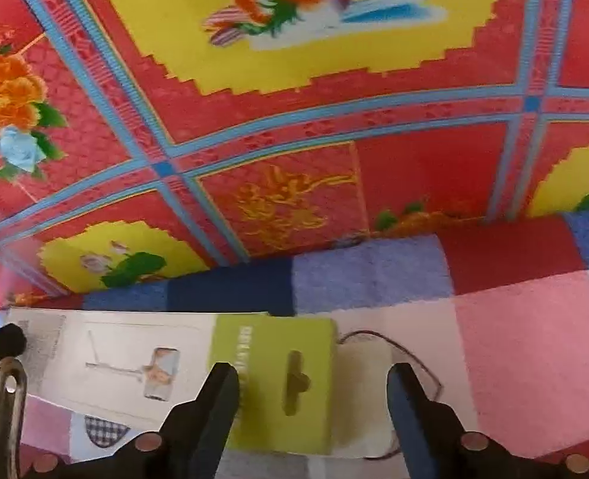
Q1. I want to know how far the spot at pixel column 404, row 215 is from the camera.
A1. 171 millimetres

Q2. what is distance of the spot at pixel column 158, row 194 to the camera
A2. 151 millimetres

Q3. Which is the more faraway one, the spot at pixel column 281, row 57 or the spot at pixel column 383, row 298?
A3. The spot at pixel column 383, row 298

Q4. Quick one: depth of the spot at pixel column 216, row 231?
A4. 176 millimetres

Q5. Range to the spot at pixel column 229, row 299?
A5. 184 millimetres

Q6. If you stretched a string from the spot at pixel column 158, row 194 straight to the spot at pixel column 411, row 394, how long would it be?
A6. 126 millimetres

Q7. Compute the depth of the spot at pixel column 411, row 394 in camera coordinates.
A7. 90 millimetres

